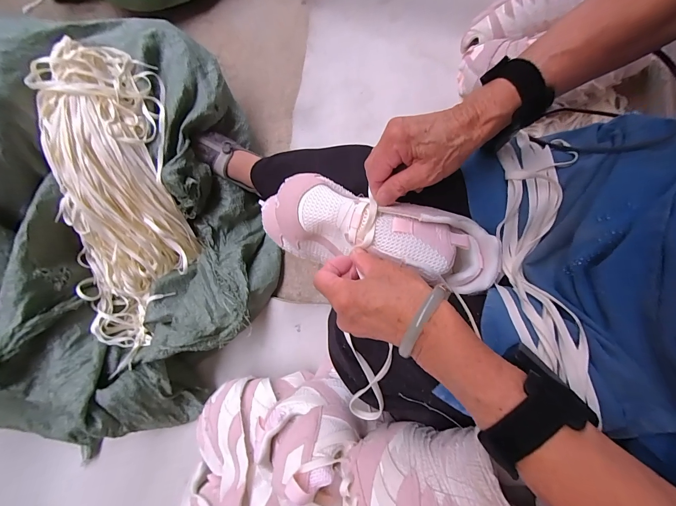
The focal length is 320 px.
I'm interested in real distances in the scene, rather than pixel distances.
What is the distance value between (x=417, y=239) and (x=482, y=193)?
101 mm

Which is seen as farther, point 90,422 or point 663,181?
point 90,422

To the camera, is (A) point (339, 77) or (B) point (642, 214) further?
(A) point (339, 77)

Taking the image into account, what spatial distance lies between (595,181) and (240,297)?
1.785ft

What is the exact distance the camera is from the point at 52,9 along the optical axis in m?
1.011

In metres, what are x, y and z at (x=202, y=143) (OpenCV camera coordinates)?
(-0.267, -0.216, 0.622)

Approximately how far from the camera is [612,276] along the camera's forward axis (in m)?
0.287

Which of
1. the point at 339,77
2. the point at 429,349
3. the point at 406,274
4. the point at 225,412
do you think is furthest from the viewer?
the point at 339,77

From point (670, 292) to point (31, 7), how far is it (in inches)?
65.81

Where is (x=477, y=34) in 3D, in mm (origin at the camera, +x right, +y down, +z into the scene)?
(326, -510, 736)

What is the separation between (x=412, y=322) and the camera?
23.3 cm

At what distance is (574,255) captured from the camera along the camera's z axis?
0.305 metres

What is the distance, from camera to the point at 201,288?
0.600 meters

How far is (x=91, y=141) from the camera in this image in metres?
0.510

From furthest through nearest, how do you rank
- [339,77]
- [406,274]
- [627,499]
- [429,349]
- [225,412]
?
[339,77], [225,412], [406,274], [429,349], [627,499]

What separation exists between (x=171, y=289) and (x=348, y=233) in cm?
45.0

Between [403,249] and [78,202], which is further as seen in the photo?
[78,202]

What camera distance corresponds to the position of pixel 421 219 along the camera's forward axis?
1.034 ft

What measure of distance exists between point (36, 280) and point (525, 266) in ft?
2.407

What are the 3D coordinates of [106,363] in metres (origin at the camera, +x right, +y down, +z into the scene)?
(-0.420, 0.200, 0.572)

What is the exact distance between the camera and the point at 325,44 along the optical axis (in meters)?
0.844

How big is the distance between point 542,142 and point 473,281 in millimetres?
179

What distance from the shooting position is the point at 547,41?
10.06 inches
